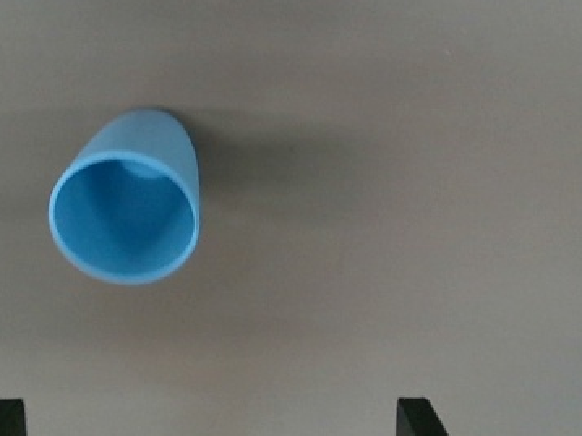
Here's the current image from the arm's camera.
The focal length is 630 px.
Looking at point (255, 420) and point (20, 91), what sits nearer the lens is point (20, 91).
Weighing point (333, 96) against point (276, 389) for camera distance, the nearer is point (333, 96).
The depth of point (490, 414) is 57.7 centimetres.
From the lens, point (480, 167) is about 44.8 centimetres away.
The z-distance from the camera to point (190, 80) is 39.8 centimetres.
